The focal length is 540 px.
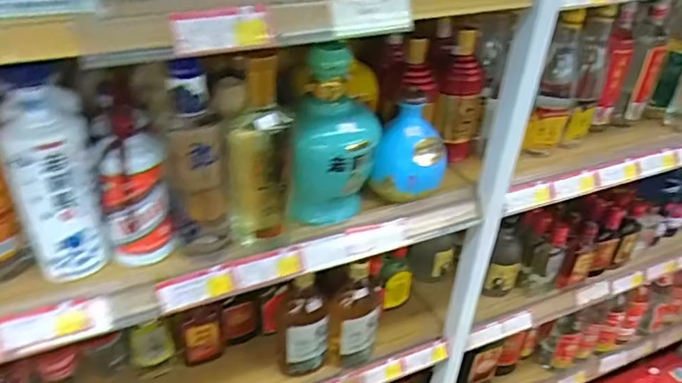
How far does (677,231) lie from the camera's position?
4.001 ft

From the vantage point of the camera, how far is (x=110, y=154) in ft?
1.819

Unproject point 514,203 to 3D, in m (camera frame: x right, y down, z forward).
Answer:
(0.257, 0.019, 0.815)

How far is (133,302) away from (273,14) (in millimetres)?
352

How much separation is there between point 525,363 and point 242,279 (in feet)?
2.889

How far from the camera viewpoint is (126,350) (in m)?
0.831

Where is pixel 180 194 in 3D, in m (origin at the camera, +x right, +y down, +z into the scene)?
(-0.187, 0.004, 0.611)

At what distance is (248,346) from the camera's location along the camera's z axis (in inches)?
35.70

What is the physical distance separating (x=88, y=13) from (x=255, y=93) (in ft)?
0.615

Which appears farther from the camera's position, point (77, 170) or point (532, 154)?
point (532, 154)

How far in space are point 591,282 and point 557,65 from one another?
47.0cm

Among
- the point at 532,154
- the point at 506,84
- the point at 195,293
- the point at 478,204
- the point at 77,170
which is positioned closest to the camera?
the point at 77,170

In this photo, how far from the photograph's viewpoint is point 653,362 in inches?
55.74

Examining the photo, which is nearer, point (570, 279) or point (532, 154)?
point (532, 154)

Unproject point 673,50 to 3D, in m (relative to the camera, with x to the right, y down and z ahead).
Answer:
(0.540, -0.230, 0.918)

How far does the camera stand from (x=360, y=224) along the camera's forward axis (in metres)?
0.725

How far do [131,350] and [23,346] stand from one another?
0.976ft

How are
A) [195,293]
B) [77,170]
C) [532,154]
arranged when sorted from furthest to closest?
[532,154]
[195,293]
[77,170]

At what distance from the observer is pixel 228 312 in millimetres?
877

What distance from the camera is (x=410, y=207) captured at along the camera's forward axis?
74.9 cm

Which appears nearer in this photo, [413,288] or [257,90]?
[257,90]

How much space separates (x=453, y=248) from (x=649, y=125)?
0.405 metres

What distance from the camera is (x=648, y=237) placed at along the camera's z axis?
3.825ft
